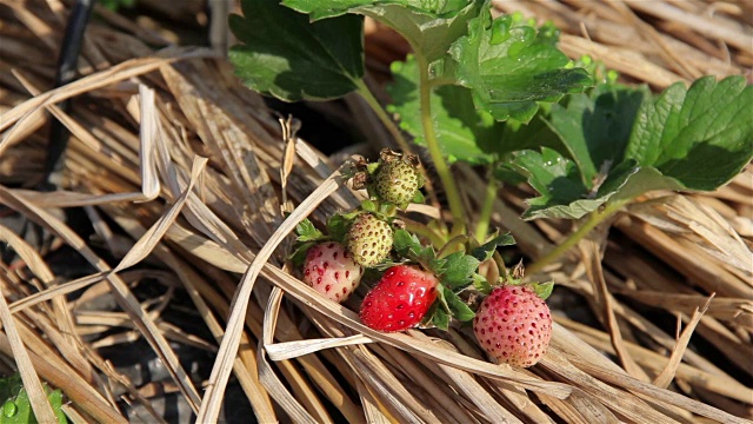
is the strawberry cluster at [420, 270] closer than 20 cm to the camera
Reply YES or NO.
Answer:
NO
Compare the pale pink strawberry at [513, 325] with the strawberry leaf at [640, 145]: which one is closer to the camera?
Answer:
The pale pink strawberry
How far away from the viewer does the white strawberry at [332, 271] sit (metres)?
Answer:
Roughly 0.402 m
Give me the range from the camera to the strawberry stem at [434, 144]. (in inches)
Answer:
Roughly 17.4 in
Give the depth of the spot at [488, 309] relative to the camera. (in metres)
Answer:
Roughly 0.391 m
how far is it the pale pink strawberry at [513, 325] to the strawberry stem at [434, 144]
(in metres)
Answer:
Roughly 0.087 m
